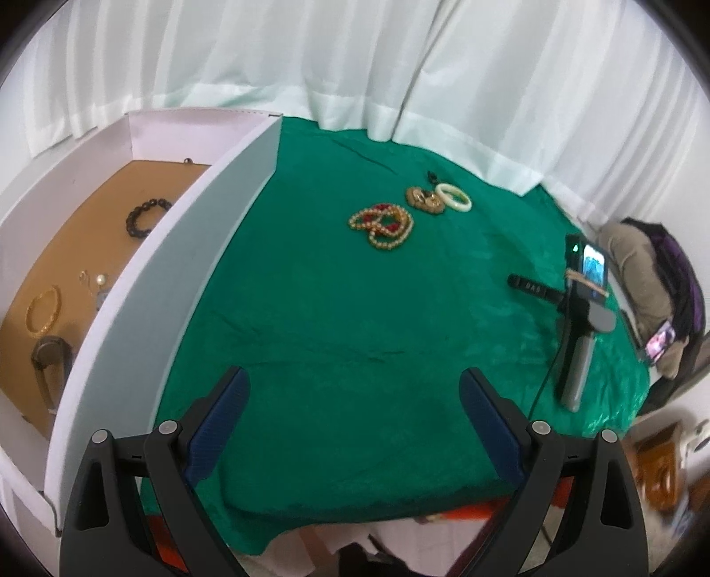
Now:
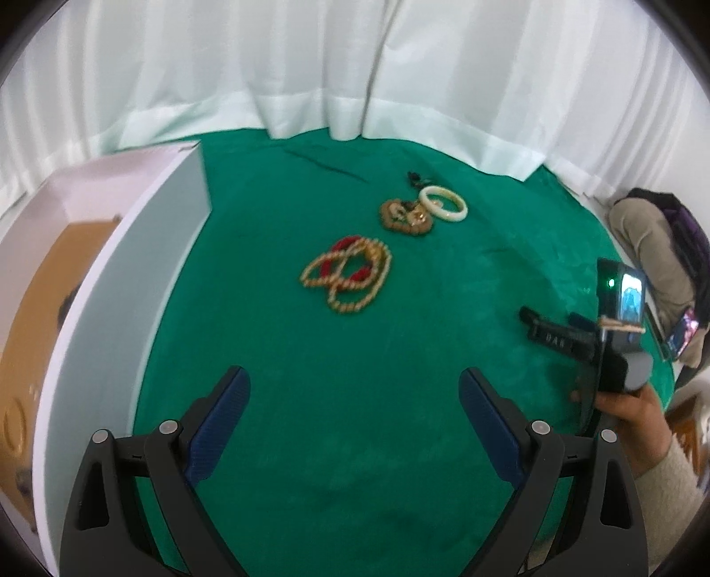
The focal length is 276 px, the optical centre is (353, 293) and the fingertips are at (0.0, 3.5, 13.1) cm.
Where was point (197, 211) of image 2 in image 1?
[267, 169]
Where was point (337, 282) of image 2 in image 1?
[376, 228]
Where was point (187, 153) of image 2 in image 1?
[275, 119]
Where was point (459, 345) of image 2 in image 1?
[461, 286]
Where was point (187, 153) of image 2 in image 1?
[274, 119]
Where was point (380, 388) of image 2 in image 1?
[404, 298]
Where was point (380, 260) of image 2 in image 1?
[406, 222]
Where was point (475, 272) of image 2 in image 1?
[475, 244]
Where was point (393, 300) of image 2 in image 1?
[414, 249]
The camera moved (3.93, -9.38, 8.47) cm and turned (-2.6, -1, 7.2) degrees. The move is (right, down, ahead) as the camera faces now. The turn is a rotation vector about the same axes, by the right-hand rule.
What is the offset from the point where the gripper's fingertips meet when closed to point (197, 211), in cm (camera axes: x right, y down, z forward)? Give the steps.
Same point in image 1: (267, 169)
Lens distortion: too large to triangulate
Estimated depth ~ 27.1 cm
Right of the camera ~ -18.0 cm
Down from the camera ~ -9.5 cm
From the fingertips = (right, down, depth) - fingertips = (-18.0, -9.5, 27.1) - (0.0, 3.5, 13.1) = (-18.0, -13.0, 14.0) cm
Between the fingers? no
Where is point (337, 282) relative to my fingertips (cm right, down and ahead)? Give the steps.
Same point in image 1: (376, 228)
Lens distortion: small
Corrected for the turn = (376, 228) rotated by (2.6, 1, -7.2) degrees = (372, 212)
Disparity in y = 212 - 282 = -70 px
Pixels from centre = 212 - 293 = -81 px
Depth = (focal length * move down - pixels from centre * move ahead) / disparity = (276 * (-9.38) - (-81) * 8.47) / (-70) = (-2588.88 - (-686.07)) / (-70) = -1902.81 / (-70) = 27.2 cm
Right of the camera = (x - centre x) * depth / focal length = (337 - 353) * 27.2 / 276 = -1.6 cm
Down from the camera = (y - centre y) * depth / focal length = (282 - 293) * 27.2 / 276 = -1.1 cm
From the fingertips = (right, down, depth) - fingertips = (-1.6, -1.1, 27.2) - (0.0, 3.5, 13.1) = (-1.6, -4.6, 14.1) cm
Between the fingers? no
